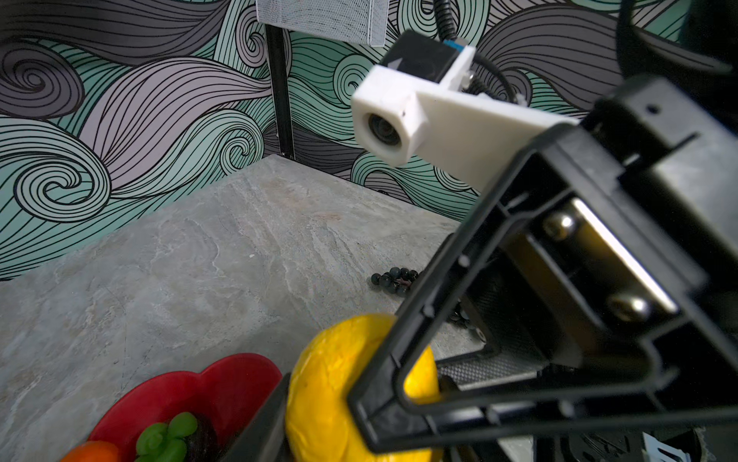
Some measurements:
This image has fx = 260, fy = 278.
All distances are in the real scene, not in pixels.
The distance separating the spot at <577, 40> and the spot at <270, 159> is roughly 686 millimetres.
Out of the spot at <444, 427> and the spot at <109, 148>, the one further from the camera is the spot at <109, 148>.
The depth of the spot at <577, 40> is 411 millimetres.
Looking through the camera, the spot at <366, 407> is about 66 millimetres away.
